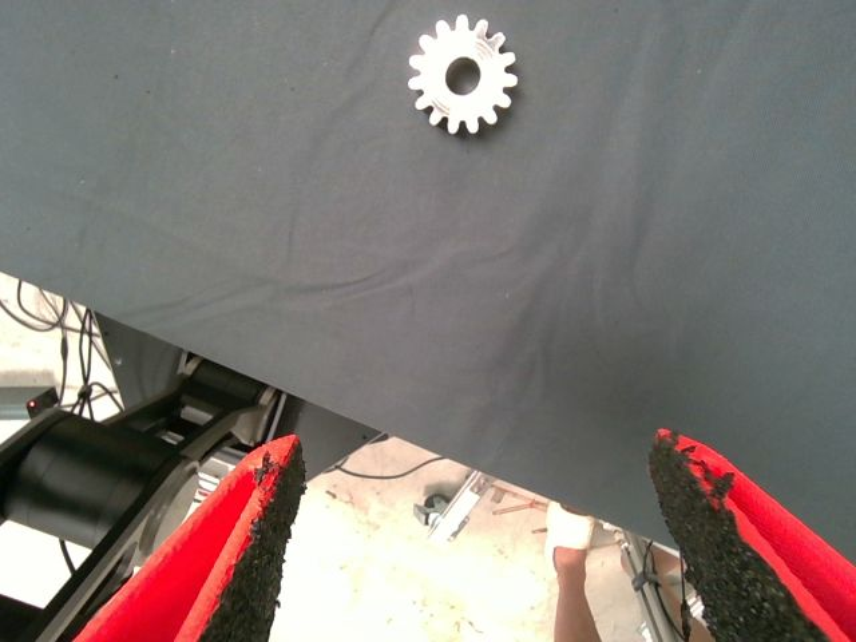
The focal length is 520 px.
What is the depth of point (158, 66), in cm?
27.2
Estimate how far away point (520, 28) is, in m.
0.255
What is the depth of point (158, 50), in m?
0.269
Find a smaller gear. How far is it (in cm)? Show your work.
Pixel: (456, 46)
Edges: (417, 74), (512, 74)
Apparent span = 512 - 417 = 95 px
Actual span ≈ 4.7 cm
Distance = focal length × actual span / apparent span = 520 × 4.7 / 95 = 25.7 cm
